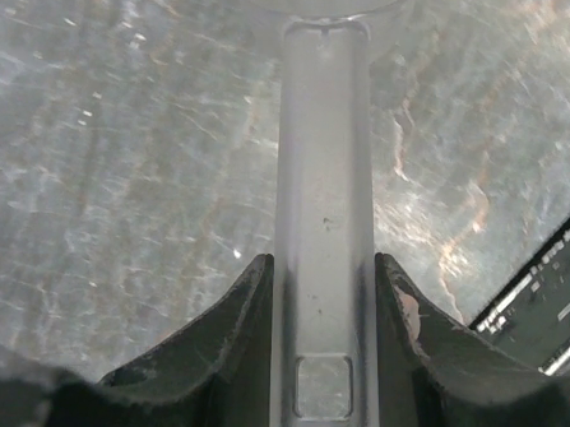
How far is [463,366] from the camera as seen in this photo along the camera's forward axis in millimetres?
75

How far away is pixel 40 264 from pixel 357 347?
33.3 centimetres

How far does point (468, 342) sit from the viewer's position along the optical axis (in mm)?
86

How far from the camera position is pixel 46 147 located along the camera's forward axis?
0.371 metres

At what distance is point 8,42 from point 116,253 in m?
0.149

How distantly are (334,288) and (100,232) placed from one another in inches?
11.52

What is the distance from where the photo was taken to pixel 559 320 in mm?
371

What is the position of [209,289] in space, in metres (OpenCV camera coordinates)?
(-0.052, 0.053, 0.395)

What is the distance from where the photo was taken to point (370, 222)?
0.140 metres

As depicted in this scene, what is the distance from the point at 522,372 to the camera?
73 millimetres

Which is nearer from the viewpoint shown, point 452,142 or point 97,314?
point 452,142

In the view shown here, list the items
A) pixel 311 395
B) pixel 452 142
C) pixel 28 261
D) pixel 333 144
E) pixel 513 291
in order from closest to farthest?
pixel 311 395, pixel 333 144, pixel 452 142, pixel 513 291, pixel 28 261

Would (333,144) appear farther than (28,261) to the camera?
No

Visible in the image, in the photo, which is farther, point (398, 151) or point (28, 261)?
point (28, 261)

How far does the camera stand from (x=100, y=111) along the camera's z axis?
35.9cm

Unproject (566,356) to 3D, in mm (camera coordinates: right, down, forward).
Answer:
(200, 101, 377)

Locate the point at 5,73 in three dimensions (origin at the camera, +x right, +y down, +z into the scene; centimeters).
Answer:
(-17.4, -8.8, 35.7)

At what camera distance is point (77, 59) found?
34.8 cm

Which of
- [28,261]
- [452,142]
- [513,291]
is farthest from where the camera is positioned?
[28,261]

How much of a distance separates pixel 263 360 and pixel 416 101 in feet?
0.871

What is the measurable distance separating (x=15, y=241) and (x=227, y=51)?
0.659 feet

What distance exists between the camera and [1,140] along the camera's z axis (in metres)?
0.373

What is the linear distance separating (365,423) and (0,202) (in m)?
0.343
